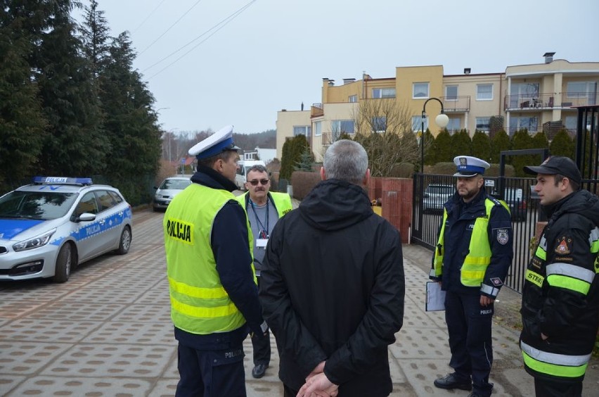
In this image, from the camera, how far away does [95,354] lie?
510 cm

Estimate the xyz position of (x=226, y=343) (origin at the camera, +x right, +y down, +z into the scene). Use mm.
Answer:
(-444, 882, 2947)

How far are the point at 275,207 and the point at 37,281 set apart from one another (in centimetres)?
589

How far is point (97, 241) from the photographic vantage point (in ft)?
32.9

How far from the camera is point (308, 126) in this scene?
181ft

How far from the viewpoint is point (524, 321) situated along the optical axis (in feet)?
10.4

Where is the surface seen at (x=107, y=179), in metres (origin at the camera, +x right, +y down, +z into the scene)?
(-8.30, -0.84, 20.92)

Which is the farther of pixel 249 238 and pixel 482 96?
pixel 482 96

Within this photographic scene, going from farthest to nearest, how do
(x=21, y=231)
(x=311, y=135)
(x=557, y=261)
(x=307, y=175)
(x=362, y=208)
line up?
1. (x=311, y=135)
2. (x=307, y=175)
3. (x=21, y=231)
4. (x=557, y=261)
5. (x=362, y=208)

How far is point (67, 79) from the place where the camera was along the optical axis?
14.7 metres

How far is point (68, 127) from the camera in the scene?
48.6 ft

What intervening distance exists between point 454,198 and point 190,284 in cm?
273

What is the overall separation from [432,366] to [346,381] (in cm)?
313

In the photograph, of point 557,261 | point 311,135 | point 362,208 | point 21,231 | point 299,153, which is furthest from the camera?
point 311,135

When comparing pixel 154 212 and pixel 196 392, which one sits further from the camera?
pixel 154 212

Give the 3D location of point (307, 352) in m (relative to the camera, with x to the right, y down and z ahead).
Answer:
(0.04, 0.74, 2.32)

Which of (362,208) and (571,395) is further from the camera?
(571,395)

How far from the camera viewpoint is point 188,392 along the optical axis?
10.1 feet

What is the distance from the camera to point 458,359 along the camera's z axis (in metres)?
4.53

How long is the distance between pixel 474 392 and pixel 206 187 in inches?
117

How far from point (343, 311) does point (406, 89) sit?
138ft

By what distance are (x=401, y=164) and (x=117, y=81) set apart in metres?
13.6

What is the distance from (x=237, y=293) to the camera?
285cm
